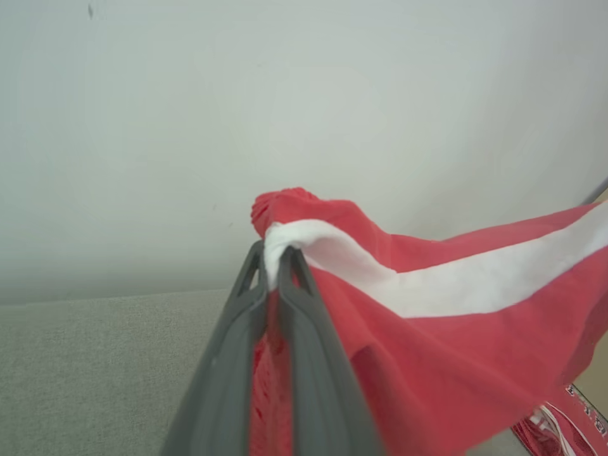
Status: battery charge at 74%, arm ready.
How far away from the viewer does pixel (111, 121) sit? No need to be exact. 318 mm.
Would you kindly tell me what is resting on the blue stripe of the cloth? The cloth's stripe is white, not blue.
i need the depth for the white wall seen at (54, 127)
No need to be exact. 292 mm.
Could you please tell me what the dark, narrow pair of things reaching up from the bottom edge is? The gripper's fingers
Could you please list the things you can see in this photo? I can see a red and white cloth, dark gripper fingers, a grey surface, a pale wall and part of a patterned item at the lower right.
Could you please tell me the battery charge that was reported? The reported battery charge is 74%.
